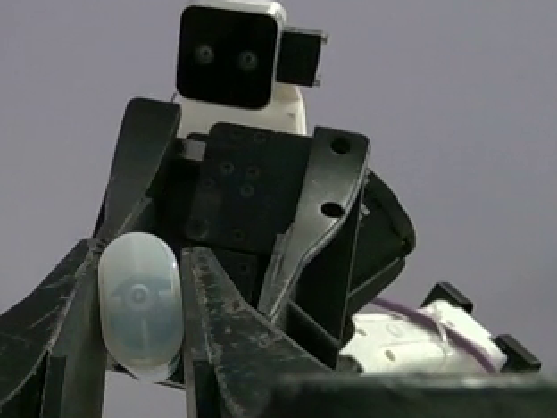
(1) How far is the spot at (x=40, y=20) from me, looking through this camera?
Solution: Maybe 843 mm.
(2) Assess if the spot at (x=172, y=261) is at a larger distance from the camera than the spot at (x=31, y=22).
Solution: No.
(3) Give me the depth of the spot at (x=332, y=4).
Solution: Somewhere near 849 mm.
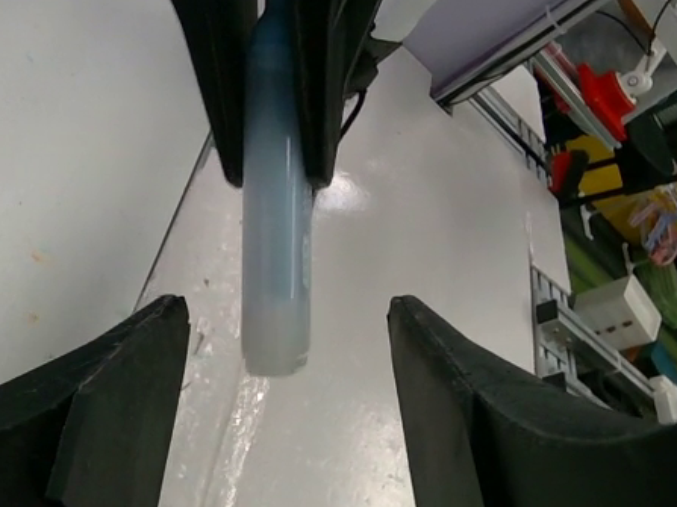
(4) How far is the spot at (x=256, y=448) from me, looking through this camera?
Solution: Maybe 414 mm.
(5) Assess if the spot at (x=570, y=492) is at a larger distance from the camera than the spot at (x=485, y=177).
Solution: No.
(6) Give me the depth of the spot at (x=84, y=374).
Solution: Somewhere near 91 mm.
